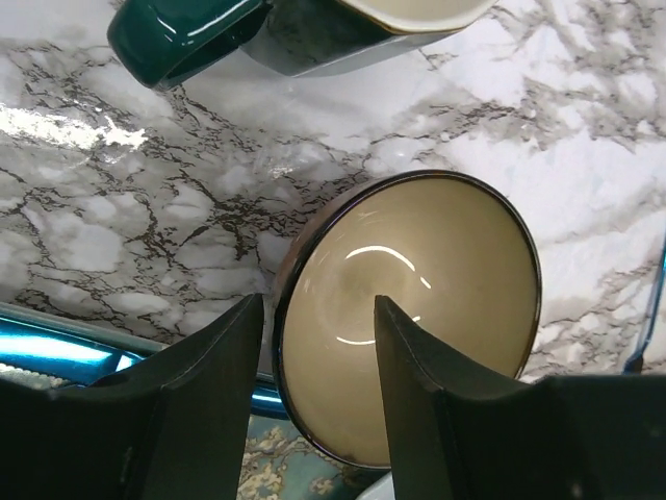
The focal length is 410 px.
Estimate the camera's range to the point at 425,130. 22.5 centimeters
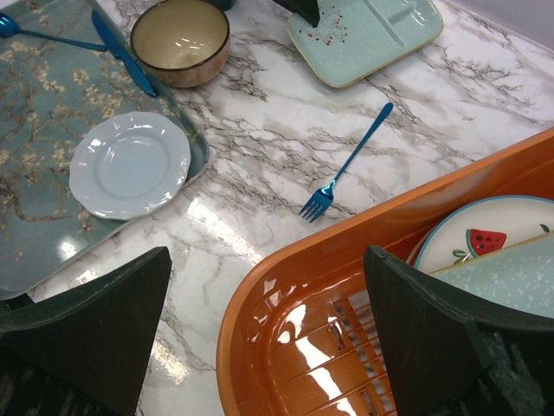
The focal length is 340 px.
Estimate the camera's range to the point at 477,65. 48.8 centimeters
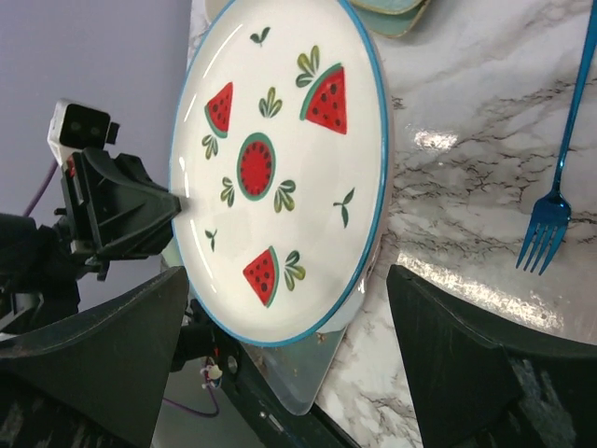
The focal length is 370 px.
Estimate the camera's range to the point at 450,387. 8.7 centimeters
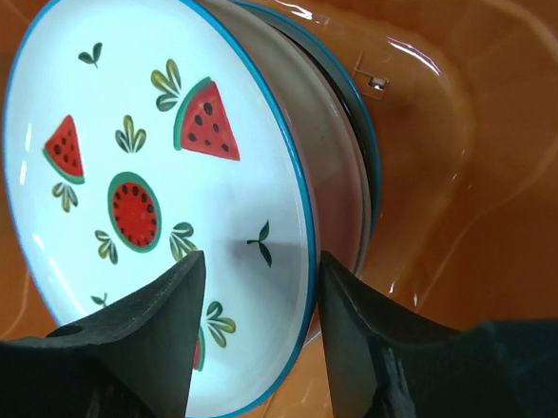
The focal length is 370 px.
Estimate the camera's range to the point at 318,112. 15.0 centimeters
